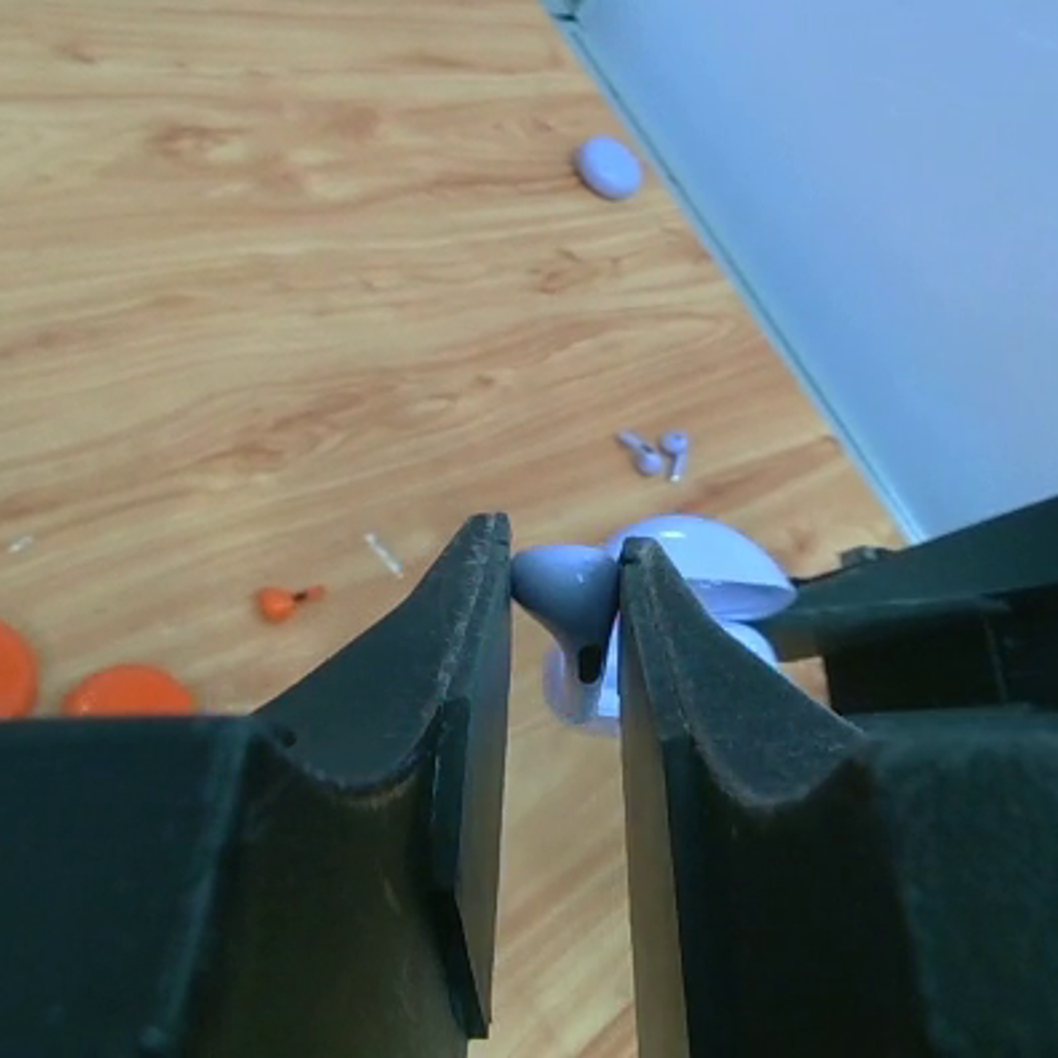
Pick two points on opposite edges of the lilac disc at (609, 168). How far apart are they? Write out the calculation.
True size ≈ 4.9 cm
Opposite edges: (583, 142), (632, 192)
Size in the image = sqrt((632 - 583)^2 + (192 - 142)^2) = 70 px
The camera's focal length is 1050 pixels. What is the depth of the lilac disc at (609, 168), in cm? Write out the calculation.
Depth = focal length * true size / size in the image = 1050 * 4.9 / 70 = 73.5 cm
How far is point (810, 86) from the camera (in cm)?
80.5
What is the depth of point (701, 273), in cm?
76.6
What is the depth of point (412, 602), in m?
0.11
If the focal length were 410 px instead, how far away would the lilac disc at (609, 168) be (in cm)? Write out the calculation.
Depth = focal length * true size / size in the image = 410 * 4.9 / 70 = 28.7 cm
